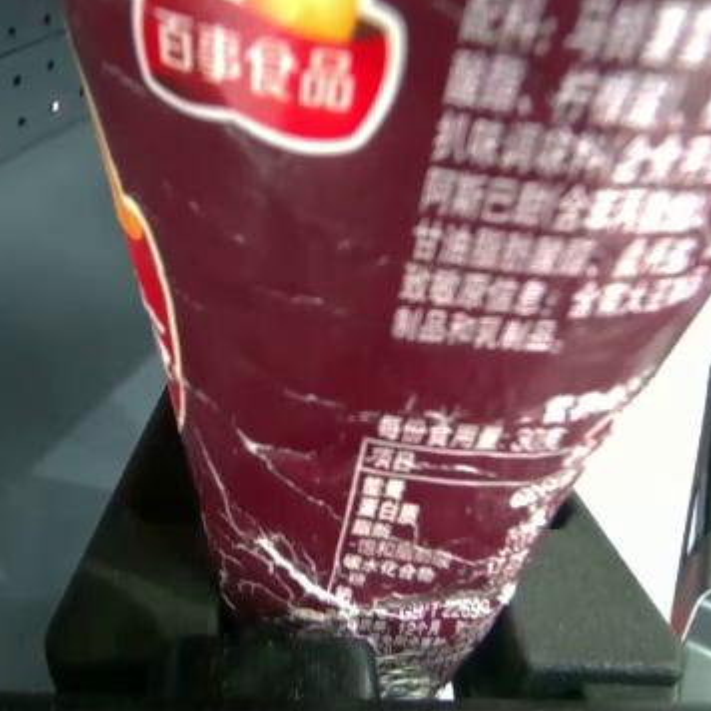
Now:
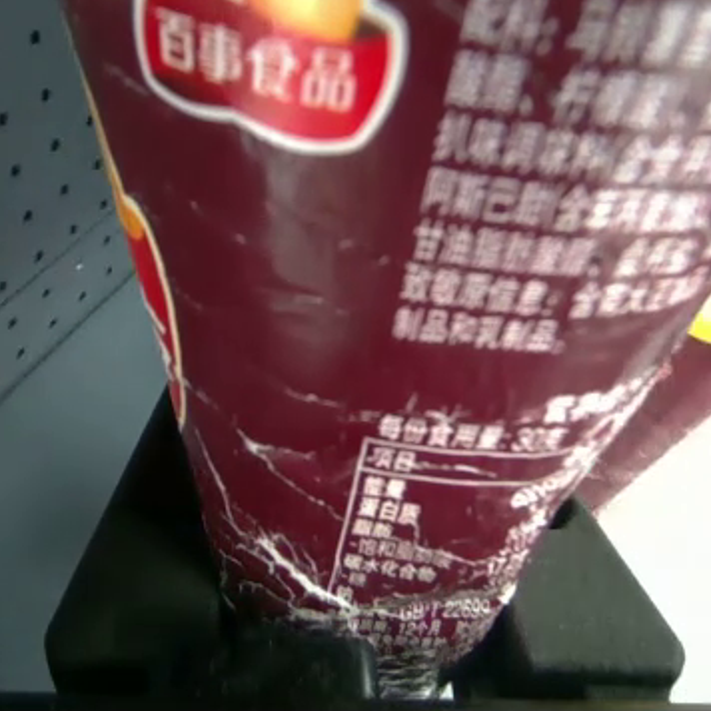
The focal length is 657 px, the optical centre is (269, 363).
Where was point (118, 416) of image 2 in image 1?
[56, 233]
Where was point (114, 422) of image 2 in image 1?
[51, 237]
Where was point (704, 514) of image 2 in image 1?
[655, 446]
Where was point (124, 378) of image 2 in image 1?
[68, 206]
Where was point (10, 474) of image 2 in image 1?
out of view
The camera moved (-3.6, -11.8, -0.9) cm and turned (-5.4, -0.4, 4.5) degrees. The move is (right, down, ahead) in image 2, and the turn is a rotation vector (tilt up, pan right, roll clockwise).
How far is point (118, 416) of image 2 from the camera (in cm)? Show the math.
In image 1: (56, 233)
Lens distortion: small
With the camera's turn undone = (56, 233) rotated by (5.4, 0.4, -4.5) degrees = (44, 185)
Shift in y = 185 − 416 = -231 px
Pixels from centre = 185 − 363 = -178 px
Depth = (focal length × move down − pixels from centre × move ahead) ÷ shift = (657 × (-11.8) − (-178) × (-0.9)) ÷ (-231) = (-7752.6 − 160.2) ÷ (-231) = -7912.8 ÷ (-231) = 34.3 cm
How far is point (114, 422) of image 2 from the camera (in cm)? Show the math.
In image 1: (51, 237)
Lens distortion: small
With the camera's turn undone = (51, 237) rotated by (5.4, 0.4, -4.5) degrees = (40, 190)
Shift in y = 190 − 422 = -232 px
Pixels from centre = 190 − 363 = -173 px
Depth = (focal length × move down − pixels from centre × move ahead) ÷ shift = (657 × (-11.8) − (-173) × (-0.9)) ÷ (-232) = (-7752.6 − 155.7) ÷ (-232) = -7908.3 ÷ (-232) = 34.1 cm
